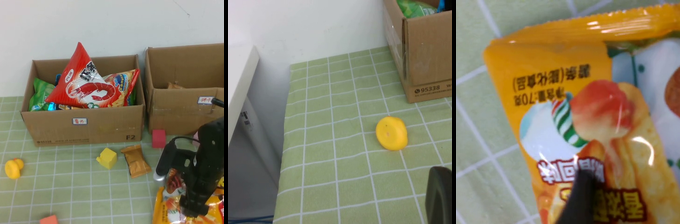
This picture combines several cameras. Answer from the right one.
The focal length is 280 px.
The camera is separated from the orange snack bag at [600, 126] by 0.106m.
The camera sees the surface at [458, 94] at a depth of 0.171m.
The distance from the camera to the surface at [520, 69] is 0.117m.
